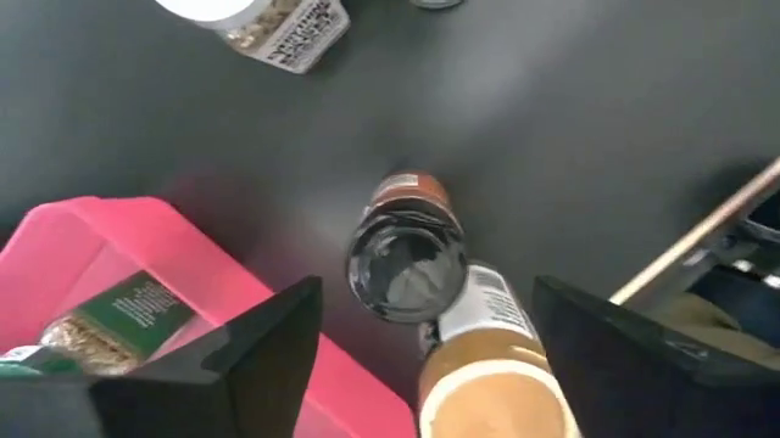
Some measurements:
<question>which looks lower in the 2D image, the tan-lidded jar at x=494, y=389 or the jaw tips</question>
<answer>the tan-lidded jar at x=494, y=389</answer>
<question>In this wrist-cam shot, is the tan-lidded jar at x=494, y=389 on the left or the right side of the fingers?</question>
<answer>right</answer>
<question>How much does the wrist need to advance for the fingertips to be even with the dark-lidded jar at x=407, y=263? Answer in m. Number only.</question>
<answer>0.029</answer>
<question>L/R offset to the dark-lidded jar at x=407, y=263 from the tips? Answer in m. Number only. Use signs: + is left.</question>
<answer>0.005</answer>
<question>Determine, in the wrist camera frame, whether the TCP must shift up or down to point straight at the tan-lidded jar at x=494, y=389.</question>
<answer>down</answer>
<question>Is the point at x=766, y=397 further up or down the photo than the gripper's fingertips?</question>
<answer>down</answer>
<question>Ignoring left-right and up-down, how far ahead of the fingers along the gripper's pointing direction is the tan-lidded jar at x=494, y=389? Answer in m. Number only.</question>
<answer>0.016</answer>
